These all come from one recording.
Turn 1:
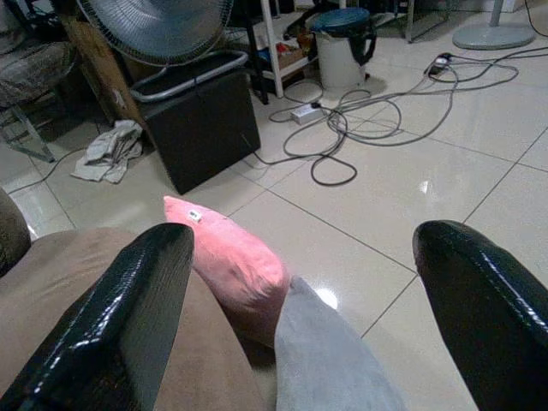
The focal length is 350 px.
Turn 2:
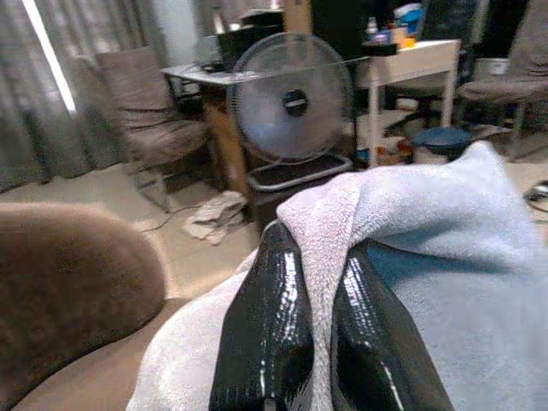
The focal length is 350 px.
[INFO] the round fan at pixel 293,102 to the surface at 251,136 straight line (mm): 178
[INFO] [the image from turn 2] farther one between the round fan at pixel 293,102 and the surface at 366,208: round fan at pixel 293,102
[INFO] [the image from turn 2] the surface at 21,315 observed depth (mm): 567
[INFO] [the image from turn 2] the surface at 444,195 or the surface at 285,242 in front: surface at 285,242
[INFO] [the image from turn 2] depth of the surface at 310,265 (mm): 70
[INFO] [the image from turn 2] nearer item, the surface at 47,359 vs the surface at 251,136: surface at 47,359
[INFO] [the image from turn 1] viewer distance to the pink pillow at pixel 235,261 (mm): 482
